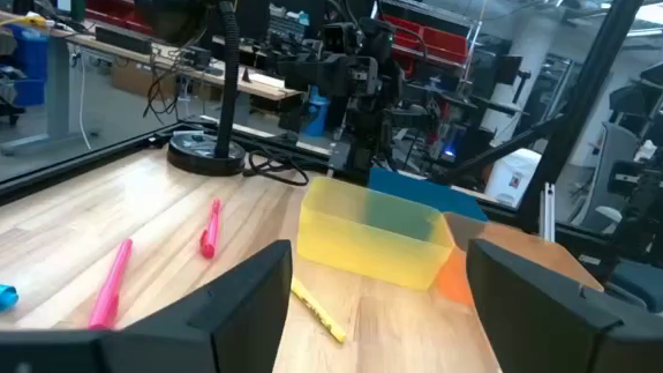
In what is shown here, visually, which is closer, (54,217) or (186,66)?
(54,217)

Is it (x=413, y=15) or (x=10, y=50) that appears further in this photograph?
(x=413, y=15)

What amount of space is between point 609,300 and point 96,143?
10.078 feet

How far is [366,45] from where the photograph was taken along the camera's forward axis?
62.7 cm

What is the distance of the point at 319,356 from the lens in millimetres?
313

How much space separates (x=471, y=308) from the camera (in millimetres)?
436

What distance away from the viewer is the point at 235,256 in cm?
41.8

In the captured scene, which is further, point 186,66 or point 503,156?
point 186,66

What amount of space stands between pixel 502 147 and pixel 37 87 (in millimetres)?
3470

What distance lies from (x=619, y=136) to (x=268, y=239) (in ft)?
6.43

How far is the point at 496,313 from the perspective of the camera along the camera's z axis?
3.44 inches

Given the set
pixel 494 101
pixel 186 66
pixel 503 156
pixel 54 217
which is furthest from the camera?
pixel 494 101

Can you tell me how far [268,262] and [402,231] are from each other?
472 mm

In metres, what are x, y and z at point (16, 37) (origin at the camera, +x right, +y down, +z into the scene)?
(-2.275, -1.076, 2.816)

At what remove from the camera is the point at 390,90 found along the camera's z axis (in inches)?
27.02

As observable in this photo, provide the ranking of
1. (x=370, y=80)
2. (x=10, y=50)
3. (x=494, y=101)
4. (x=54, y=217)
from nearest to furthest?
(x=54, y=217) → (x=370, y=80) → (x=10, y=50) → (x=494, y=101)

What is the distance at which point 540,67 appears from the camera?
4439mm

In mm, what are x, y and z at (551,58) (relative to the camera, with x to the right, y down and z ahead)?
(2714, -1577, 4469)

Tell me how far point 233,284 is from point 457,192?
610 mm

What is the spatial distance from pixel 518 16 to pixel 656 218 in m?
4.58

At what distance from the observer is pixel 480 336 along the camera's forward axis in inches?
15.36

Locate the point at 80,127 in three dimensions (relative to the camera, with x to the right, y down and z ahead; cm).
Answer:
(-180.2, -42.1, 275.6)

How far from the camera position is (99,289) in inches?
12.79
